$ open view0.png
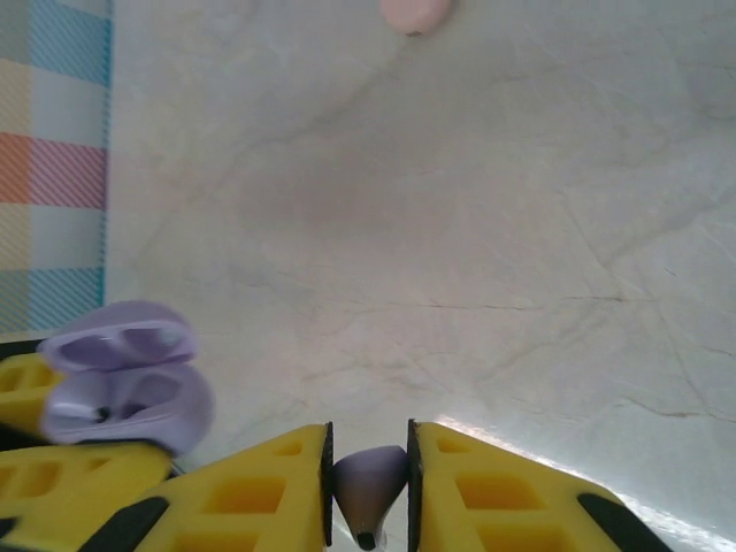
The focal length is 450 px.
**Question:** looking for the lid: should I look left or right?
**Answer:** left

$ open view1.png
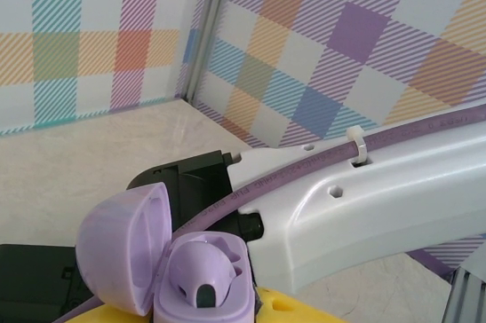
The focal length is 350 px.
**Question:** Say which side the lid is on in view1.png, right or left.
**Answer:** left

